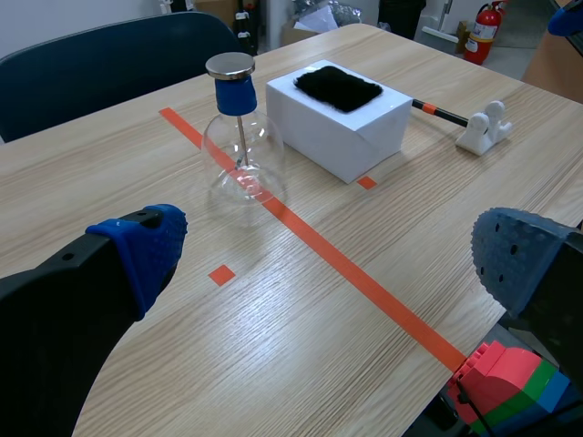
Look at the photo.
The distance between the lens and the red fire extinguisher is 214 cm.
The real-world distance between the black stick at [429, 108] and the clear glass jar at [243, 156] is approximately 31 cm.
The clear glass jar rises 10 cm from the work surface.
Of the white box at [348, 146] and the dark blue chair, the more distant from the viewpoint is the dark blue chair.
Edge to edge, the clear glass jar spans 9 cm.
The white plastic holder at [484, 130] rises 6 cm from the work surface.
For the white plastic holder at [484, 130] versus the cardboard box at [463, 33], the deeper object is the cardboard box.
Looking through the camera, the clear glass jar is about 37 cm away.
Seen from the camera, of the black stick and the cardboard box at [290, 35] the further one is the cardboard box.
